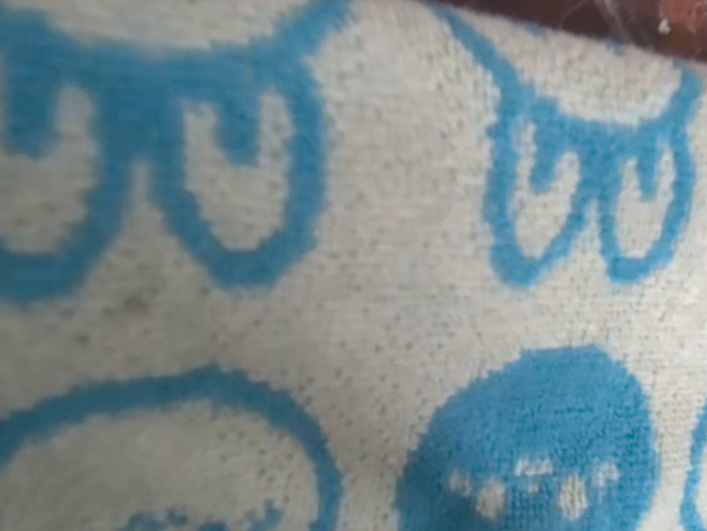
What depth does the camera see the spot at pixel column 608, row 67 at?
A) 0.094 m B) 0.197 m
A)
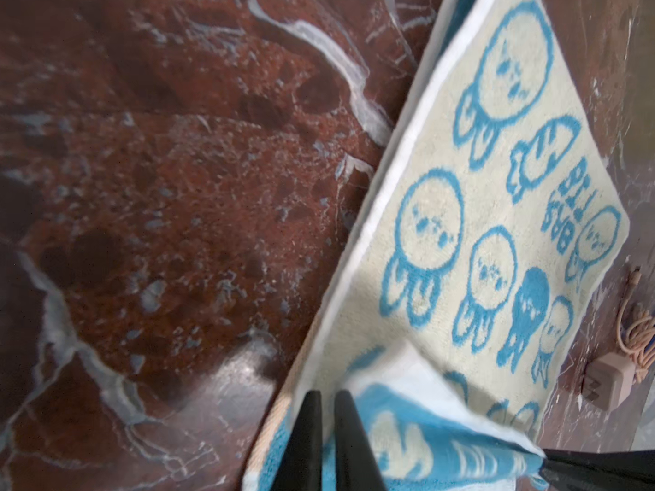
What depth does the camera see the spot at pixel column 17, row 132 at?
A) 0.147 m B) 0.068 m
B)
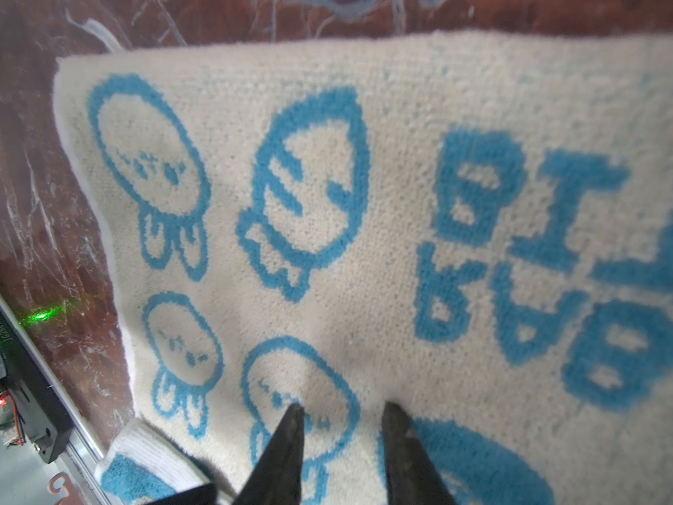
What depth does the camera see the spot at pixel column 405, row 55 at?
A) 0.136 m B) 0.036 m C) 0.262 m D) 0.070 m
D)
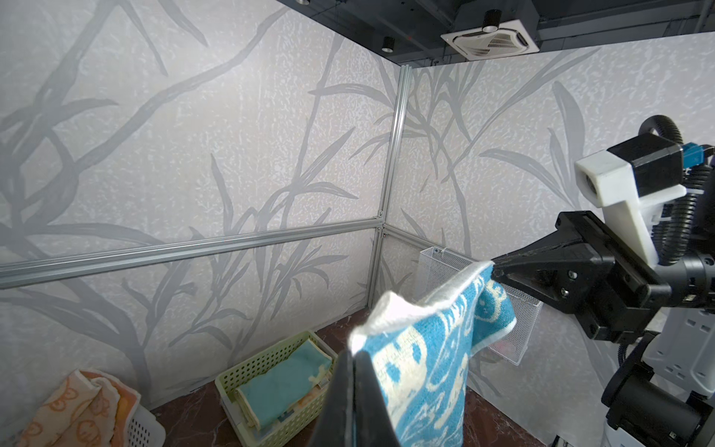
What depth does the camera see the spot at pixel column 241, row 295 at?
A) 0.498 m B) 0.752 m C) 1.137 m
B)
